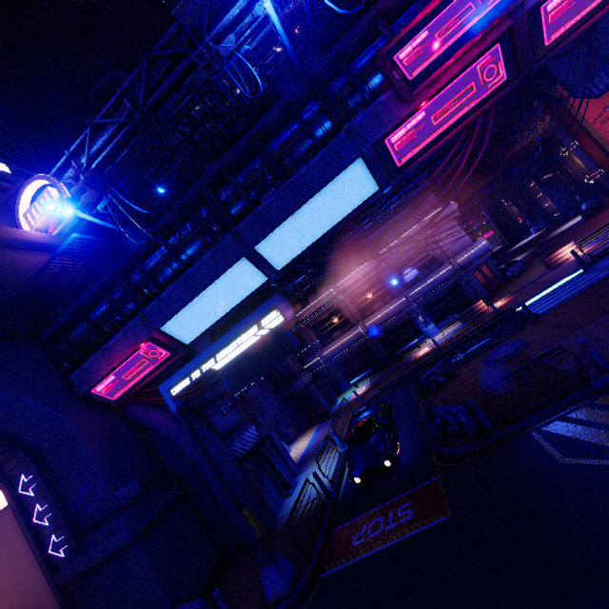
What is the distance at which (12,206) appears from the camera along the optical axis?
20.1 m

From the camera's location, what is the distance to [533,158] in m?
35.1

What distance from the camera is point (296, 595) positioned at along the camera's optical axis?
859cm

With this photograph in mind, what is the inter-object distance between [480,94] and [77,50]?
58.2 metres

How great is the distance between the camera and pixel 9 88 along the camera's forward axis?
129 feet

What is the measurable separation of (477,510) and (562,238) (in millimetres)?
33161

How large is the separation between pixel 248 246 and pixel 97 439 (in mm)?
10339

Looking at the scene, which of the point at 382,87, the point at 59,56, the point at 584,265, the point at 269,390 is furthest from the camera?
the point at 59,56

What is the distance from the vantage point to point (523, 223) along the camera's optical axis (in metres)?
49.3

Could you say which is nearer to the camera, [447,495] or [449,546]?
[449,546]

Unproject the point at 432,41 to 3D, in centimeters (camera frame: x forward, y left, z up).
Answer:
(841, -353, 726)

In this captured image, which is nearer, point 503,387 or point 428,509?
point 428,509

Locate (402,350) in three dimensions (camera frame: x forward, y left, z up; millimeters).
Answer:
(26594, -8601, -4031)

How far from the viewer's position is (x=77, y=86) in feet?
121

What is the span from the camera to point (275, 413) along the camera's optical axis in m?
26.7

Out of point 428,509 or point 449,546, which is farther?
point 428,509

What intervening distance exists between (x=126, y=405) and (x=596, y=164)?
45.7 metres

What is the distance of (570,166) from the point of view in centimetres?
3331

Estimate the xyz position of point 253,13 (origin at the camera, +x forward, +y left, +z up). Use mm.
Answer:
(16109, 2693, 15379)

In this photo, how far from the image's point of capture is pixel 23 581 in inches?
551

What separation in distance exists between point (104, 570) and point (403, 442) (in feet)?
41.7

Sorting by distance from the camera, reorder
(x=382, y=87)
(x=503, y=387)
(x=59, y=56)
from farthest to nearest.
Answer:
(x=59, y=56) → (x=503, y=387) → (x=382, y=87)

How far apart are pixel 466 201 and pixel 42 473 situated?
43891 mm
